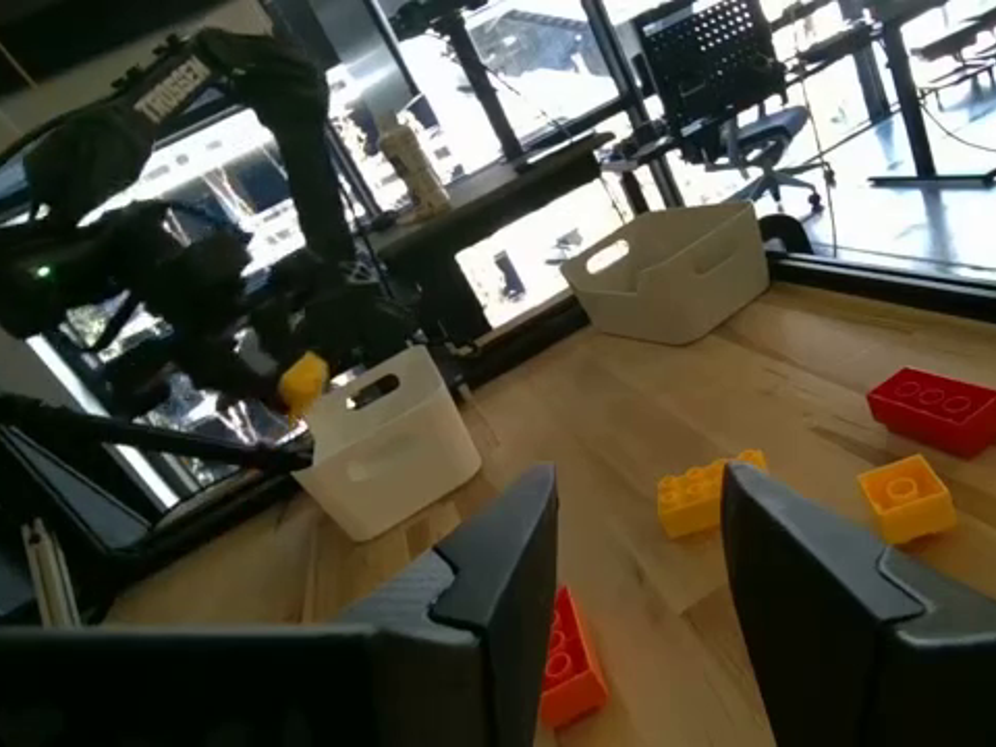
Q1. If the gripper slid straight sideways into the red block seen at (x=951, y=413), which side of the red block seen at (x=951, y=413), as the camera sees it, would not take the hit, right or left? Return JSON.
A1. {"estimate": "right"}

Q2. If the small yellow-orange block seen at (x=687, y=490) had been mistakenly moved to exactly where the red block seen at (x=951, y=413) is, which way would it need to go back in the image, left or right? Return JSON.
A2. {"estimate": "left"}

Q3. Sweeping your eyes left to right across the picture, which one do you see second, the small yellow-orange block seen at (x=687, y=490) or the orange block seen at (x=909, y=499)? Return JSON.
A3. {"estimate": "the orange block"}

